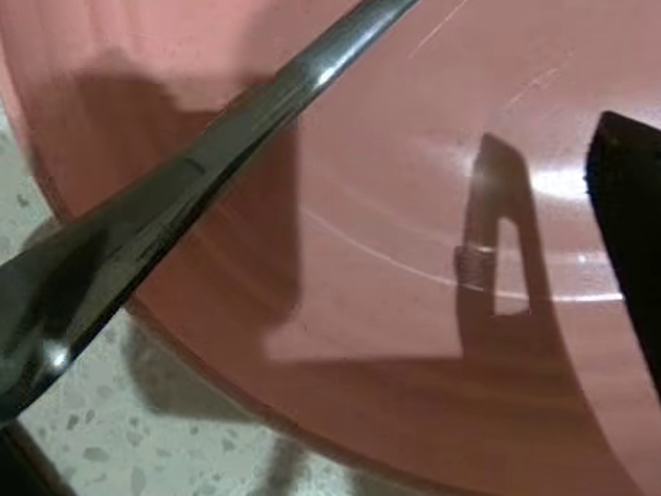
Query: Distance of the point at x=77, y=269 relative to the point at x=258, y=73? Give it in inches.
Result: 2.0 inches
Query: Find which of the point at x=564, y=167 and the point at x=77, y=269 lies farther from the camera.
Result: the point at x=564, y=167
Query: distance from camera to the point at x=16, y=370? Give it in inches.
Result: 5.5 inches
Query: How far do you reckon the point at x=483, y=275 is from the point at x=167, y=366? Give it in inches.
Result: 2.3 inches
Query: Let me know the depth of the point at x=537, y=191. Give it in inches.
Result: 6.6 inches
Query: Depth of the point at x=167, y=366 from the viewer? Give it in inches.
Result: 6.8 inches
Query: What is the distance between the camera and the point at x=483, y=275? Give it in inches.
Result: 6.6 inches
